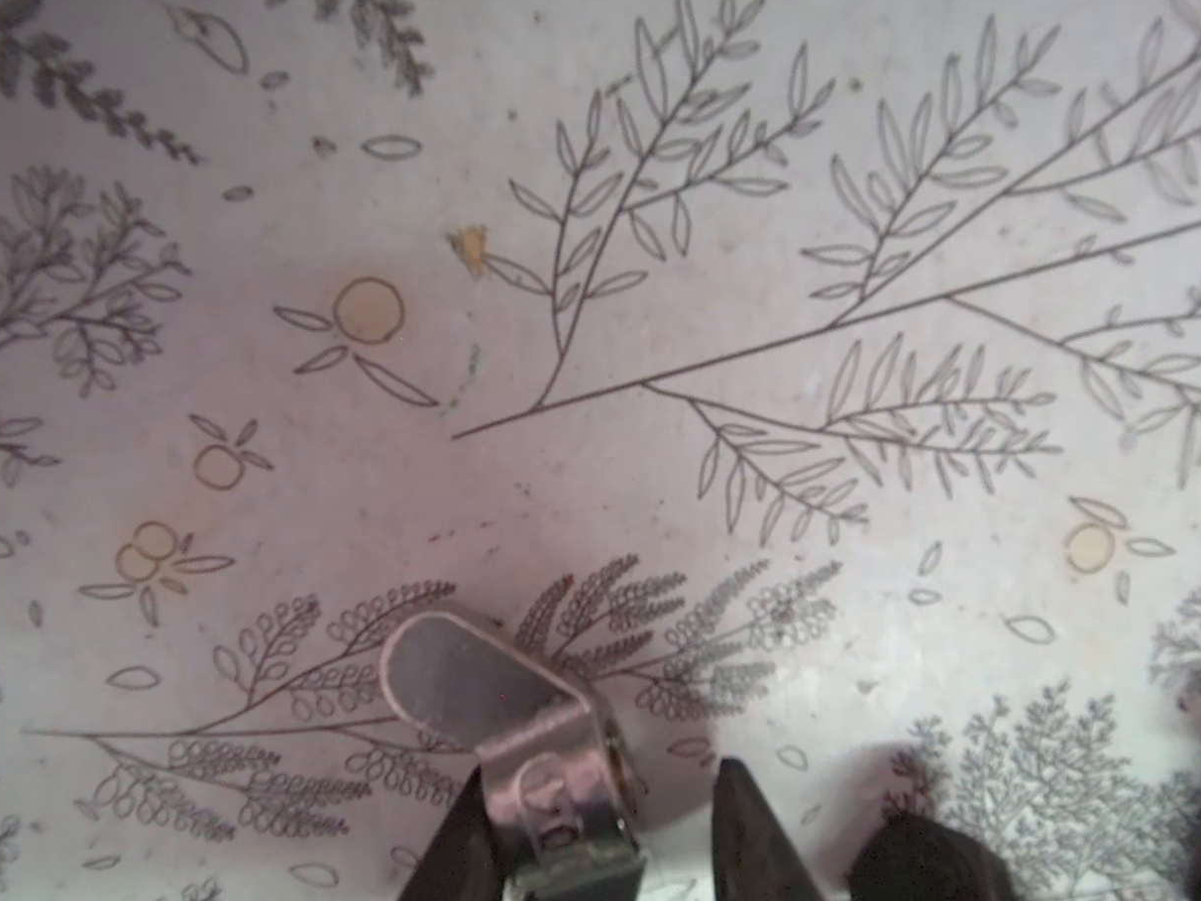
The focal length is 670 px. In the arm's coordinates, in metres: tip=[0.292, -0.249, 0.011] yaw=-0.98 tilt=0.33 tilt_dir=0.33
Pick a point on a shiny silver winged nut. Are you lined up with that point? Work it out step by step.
Shiny silver winged nut: pixel (502, 709)
Where the gripper would land: (607, 801)
Gap right in the picture ≈ -0.014 m
Gap up in the picture ≈ 0.015 m
Picture right, in the arm's axes = (cos(yaw), sin(yaw)) = (cos(-0.98), sin(-0.98)) = (0.557, -0.830)
Picture up, in the arm's axes = (-sin(yaw), cos(yaw)) = (0.830, 0.557)
Move = gap right × picture right + gap up × picture up = -0.014 × (0.557, -0.830) + 0.015 × (0.830, 0.557) = (0.005, 0.020) m
New position = tip + move = (0.292, -0.249) + (0.005, 0.020) = (0.297, -0.229) m
Distance to move = √(0.005² + 0.020²) = 0.021 m
Lined up (within 0.02 m)? 0.021 ≥ 0.02, so no
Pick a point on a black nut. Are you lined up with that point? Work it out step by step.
Black nut: pixel (924, 872)
Where the gripper would land: (607, 801)
Gap right in the picture ≈ 0.045 m
Gap up in the picture ≈ -0.010 m
Picture right, in the arm's axes = (cos(yaw), sin(yaw)) = (cos(-0.98), sin(-0.98)) = (0.557, -0.830)
Picture up, in the arm's axes = (-sin(yaw), cos(yaw)) = (0.830, 0.557)
Move = gap right × picture right + gap up × picture up = 0.045 × (0.557, -0.830) + (-0.010) × (0.830, 0.557) = (0.017, -0.043) m
New position = tip + move = (0.292, -0.249) + (0.017, -0.043) = (0.309, -0.292) m
Distance to move = √(0.017² + (-0.043)²) = 0.046 m
Lined up (within 0.02 m)? 0.046 ≥ 0.02, so no
